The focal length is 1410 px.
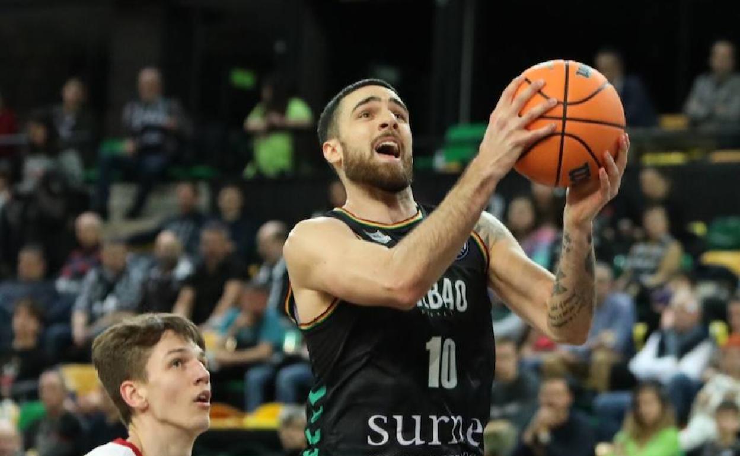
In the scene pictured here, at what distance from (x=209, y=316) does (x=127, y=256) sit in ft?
5.97

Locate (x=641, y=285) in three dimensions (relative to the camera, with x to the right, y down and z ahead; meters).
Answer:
(2.29, 0.48, 11.95)

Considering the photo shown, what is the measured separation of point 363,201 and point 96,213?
1331 cm

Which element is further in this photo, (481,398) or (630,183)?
(630,183)

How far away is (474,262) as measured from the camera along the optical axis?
498 centimetres

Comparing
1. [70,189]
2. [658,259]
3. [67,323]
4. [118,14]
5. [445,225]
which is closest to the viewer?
[445,225]

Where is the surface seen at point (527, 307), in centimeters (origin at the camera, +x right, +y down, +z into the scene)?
(56, 28, 504)

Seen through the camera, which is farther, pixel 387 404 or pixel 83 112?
pixel 83 112

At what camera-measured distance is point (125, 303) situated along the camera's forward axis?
14.5 meters

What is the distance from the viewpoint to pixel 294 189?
1650cm

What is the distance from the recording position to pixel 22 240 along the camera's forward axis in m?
17.5

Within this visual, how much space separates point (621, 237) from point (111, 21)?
459 inches

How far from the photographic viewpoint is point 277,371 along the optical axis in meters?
12.1

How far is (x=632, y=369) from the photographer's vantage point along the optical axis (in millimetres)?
11016

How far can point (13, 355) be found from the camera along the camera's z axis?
14234mm

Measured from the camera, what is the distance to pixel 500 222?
5230 millimetres

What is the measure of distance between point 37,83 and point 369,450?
19.5 meters

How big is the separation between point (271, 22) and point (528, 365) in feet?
37.3

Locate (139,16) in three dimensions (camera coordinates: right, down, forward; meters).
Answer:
(-3.48, -3.19, 21.33)

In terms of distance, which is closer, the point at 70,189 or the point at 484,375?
the point at 484,375

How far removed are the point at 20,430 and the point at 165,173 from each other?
522 centimetres

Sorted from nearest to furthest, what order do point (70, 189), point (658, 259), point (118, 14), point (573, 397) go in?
point (573, 397), point (658, 259), point (70, 189), point (118, 14)

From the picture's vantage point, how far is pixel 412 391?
15.4 feet
